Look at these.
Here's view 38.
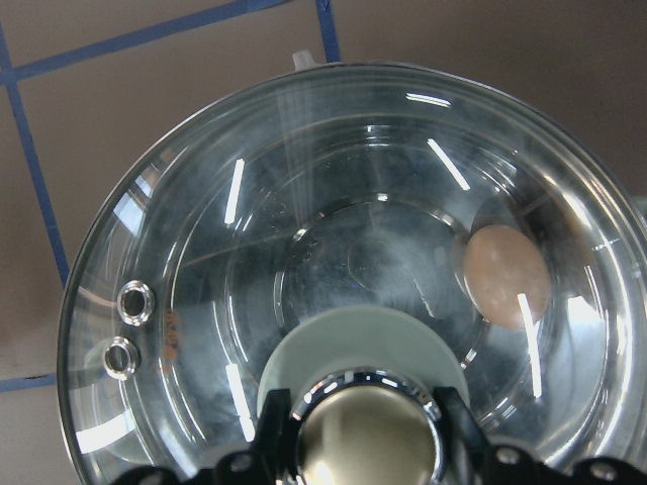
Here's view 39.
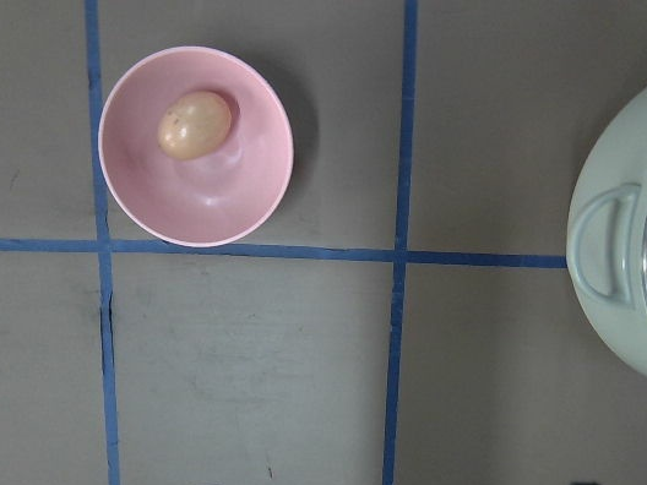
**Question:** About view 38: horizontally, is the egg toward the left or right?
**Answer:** Right.

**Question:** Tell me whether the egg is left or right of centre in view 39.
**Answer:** Left.

